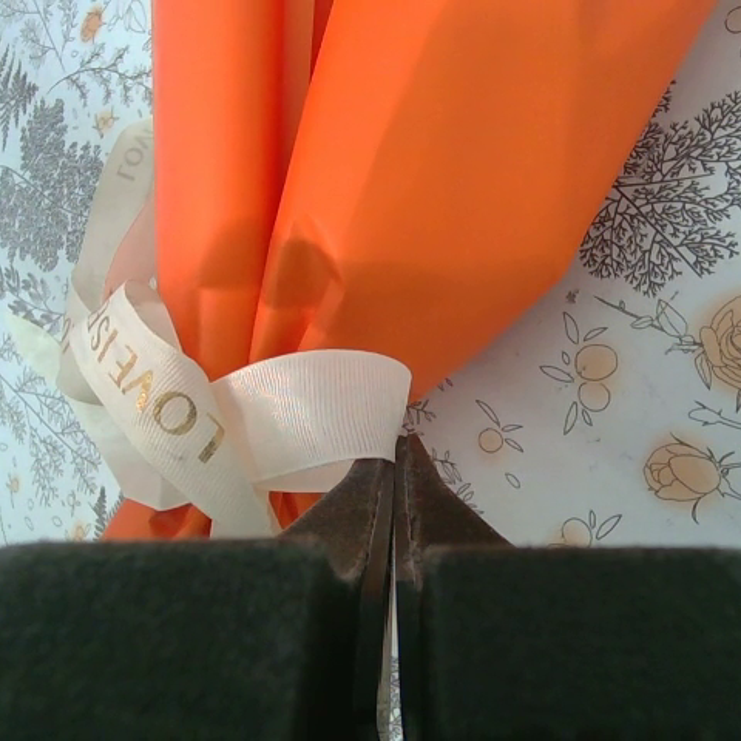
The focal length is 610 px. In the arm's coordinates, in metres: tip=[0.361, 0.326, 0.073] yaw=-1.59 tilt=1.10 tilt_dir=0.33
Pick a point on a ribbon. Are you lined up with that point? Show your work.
Ribbon: pixel (312, 417)
Where the gripper would land if lowered vertically: (397, 446)
Offset right in the picture ≈ -0.003 m
Offset up in the picture ≈ 0.006 m
Picture right, in the arm's axes = (cos(yaw), sin(yaw)) = (cos(-1.59), sin(-1.59)) = (-0.019, -1.000)
Picture up, in the arm's axes = (-sin(yaw), cos(yaw)) = (1.000, -0.019)
Move = offset right * picture right + offset up * picture up = -0.003 * (-0.019, -1.000) + 0.006 * (1.000, -0.019) = (0.006, 0.003) m
Target = tip + move = (0.361, 0.326) + (0.006, 0.003) = (0.367, 0.329) m
Length of the move = sqrt(0.006^2 + 0.003^2) = 0.007 m
Lined up (within 0.02 m)? 0.007 < 0.02, so yes
